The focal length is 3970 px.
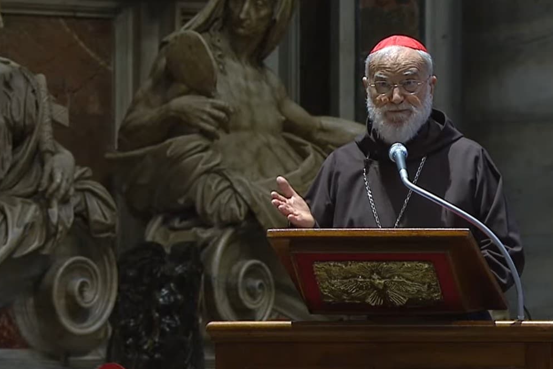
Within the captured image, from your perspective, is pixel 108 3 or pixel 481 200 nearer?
pixel 481 200

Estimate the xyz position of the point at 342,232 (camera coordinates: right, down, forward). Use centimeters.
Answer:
(15, 11, 910)

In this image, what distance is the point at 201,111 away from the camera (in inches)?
648

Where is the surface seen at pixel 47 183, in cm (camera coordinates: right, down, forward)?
(-92, -1, 1591)

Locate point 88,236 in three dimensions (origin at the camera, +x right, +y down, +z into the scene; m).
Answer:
(-0.77, 0.21, 16.31)

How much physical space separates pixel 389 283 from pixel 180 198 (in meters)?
7.34

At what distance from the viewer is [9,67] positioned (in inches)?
629

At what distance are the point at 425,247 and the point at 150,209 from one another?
790 cm

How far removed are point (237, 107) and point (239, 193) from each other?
0.62 meters

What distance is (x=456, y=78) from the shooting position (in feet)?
61.2

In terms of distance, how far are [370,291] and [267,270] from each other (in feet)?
24.2

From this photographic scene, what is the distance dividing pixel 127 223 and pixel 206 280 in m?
1.03

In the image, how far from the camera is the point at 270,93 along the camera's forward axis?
1741cm

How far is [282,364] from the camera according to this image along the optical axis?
947 cm

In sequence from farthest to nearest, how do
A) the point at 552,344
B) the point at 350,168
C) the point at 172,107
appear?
the point at 172,107, the point at 350,168, the point at 552,344

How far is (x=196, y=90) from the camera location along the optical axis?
54.4 ft

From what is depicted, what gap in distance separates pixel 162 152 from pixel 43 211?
87cm

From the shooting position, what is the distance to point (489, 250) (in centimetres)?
1000

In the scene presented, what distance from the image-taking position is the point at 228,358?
9546mm

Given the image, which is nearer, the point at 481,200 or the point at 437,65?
the point at 481,200

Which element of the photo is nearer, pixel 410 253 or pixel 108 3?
pixel 410 253

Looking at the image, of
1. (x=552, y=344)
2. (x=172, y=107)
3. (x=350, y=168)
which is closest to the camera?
(x=552, y=344)

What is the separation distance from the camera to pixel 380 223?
413 inches
